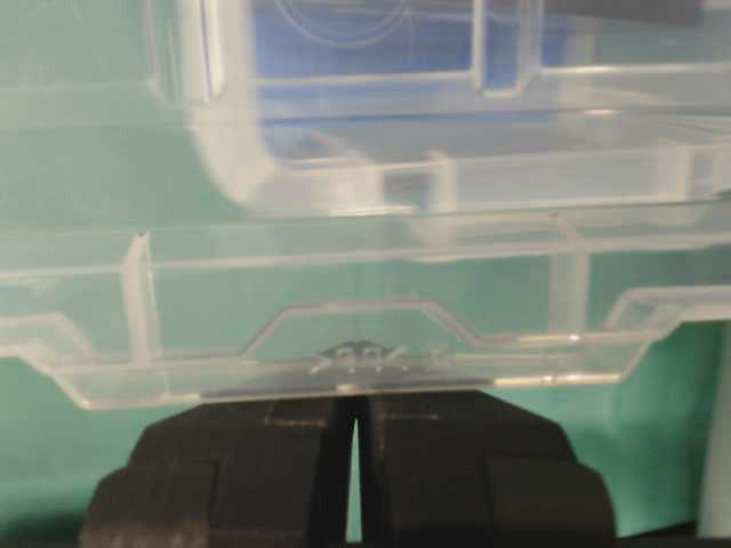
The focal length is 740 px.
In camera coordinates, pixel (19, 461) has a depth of 360 millimetres.
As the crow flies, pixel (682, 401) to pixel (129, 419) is 306 millimetres.
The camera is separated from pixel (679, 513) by 447 millimetres.
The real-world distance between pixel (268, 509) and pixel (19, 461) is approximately 331 millimetres.
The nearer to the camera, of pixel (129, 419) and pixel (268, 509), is pixel (268, 509).
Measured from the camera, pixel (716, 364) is 426 millimetres away.
